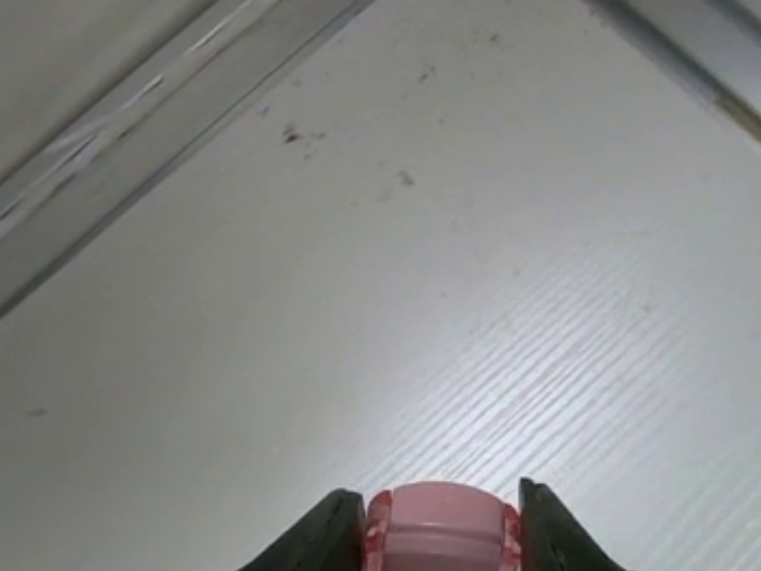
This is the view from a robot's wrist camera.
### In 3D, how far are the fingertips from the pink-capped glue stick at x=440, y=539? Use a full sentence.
From the fingertips, the distance to the pink-capped glue stick at x=440, y=539 comes to 0.6 centimeters.

